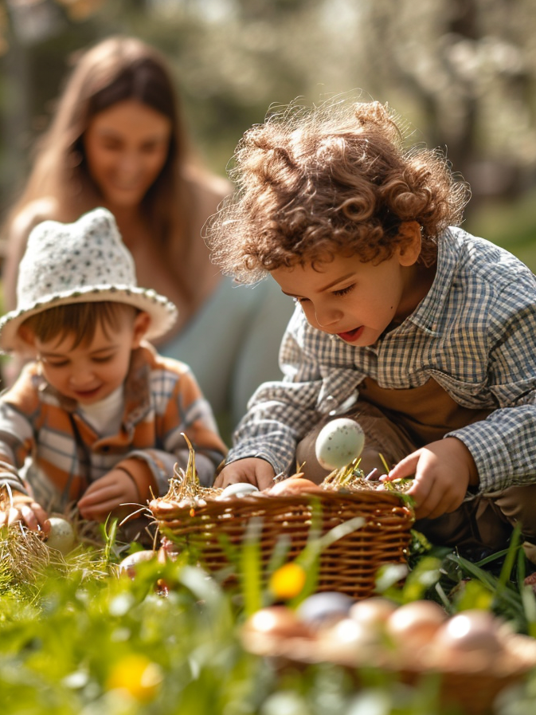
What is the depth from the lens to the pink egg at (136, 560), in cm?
183.6
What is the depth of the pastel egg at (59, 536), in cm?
207.8
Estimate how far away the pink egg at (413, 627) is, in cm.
117.2
